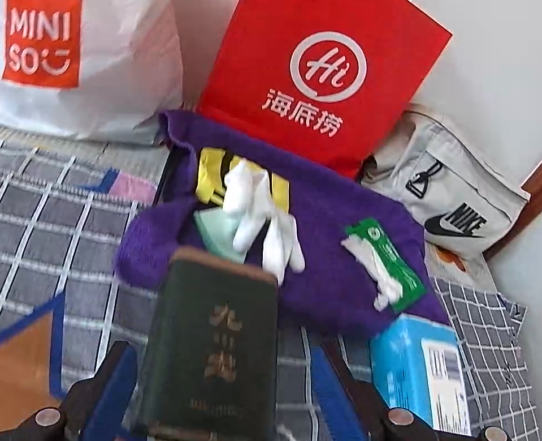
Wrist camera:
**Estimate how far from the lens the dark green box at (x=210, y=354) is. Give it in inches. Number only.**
7.3

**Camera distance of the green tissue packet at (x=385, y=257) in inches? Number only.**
16.2

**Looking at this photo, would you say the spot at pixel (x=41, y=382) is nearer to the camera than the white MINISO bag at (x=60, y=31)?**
yes

